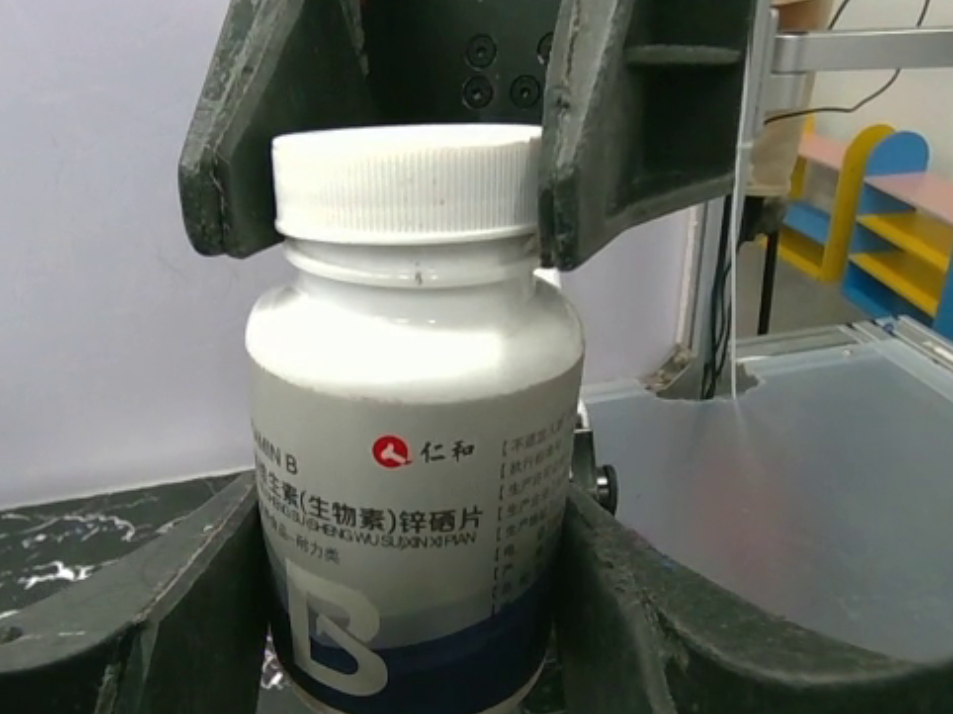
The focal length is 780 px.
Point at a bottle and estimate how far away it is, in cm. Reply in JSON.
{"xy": [416, 360], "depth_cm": 9.6}
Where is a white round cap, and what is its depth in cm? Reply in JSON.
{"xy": [376, 182], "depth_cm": 9.0}
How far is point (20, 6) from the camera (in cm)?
56.2
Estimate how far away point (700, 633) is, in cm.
7.7
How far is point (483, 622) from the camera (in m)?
0.11
